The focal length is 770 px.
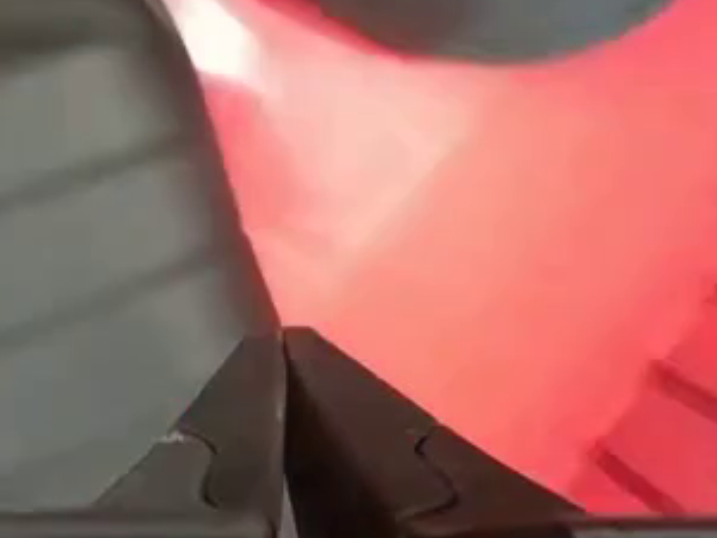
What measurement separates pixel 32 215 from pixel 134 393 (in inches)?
1.68

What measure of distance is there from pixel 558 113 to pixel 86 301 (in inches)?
6.17

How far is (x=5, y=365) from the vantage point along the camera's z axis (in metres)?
0.145

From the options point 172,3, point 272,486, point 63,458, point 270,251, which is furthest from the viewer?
point 270,251

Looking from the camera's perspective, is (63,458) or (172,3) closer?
(63,458)

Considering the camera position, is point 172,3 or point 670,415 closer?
point 172,3

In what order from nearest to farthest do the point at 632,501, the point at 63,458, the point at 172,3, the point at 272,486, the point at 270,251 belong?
the point at 272,486 → the point at 63,458 → the point at 172,3 → the point at 270,251 → the point at 632,501

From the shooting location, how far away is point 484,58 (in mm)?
206

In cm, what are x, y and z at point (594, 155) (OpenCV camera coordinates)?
(7.0, -3.5, 25.3)

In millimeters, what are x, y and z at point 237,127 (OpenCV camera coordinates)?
(-33, -39, 208)

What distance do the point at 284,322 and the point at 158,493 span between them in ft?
0.572

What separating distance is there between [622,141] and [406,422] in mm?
199

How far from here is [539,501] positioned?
66mm

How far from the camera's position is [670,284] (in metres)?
0.275

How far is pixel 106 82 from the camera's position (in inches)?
5.63

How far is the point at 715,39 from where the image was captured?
0.833 feet

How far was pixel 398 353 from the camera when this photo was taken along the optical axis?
25.2 cm

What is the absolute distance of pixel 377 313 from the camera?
0.245 meters

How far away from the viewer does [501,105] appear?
237mm

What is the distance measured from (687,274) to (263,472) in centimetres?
23.8

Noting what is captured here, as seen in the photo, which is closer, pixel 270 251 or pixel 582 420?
pixel 270 251

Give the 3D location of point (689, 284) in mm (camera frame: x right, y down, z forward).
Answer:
(105, 4, 276)

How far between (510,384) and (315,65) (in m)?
0.125
